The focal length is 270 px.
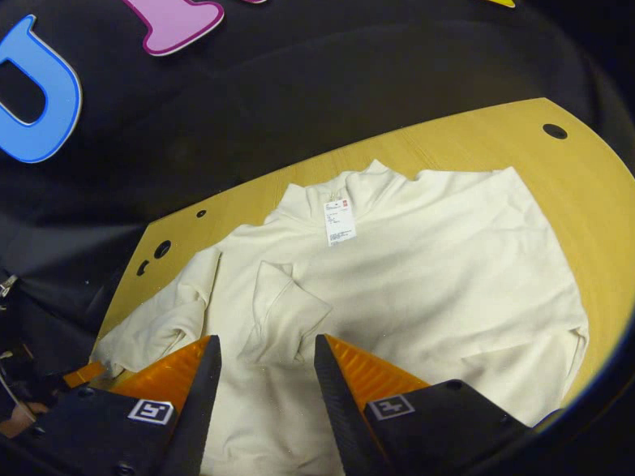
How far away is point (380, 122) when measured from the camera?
1.411 ft

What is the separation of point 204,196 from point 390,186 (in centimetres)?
40.4

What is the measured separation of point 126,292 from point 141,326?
0.18 meters

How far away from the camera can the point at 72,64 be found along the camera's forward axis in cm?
14.3

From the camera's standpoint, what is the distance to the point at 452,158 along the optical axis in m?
0.36

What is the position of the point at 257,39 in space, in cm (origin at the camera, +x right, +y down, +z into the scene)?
(-5.6, -28.9, 23.4)

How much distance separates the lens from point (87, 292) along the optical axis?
0.58 metres

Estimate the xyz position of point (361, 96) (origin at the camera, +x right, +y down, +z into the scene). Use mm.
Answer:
(87, -258, 368)

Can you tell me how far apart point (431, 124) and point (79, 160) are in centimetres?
68.8

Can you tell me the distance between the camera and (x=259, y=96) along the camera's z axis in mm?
329

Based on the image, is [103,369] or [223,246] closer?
[103,369]

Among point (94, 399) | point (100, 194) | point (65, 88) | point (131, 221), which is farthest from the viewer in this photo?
point (131, 221)

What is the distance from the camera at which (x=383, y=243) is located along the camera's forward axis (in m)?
0.30

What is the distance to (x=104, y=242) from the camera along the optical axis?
1.975 ft

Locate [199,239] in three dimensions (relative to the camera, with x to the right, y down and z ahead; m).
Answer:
(-0.237, 0.005, 0.484)

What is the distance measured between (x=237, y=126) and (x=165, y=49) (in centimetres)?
19.1

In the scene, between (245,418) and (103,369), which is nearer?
(245,418)

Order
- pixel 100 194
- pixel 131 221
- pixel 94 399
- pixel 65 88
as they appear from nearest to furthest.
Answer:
pixel 94 399, pixel 65 88, pixel 100 194, pixel 131 221

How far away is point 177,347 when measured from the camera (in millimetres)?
287

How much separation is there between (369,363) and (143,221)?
2.194ft

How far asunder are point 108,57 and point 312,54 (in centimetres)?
28.3

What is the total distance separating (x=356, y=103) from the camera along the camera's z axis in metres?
0.38
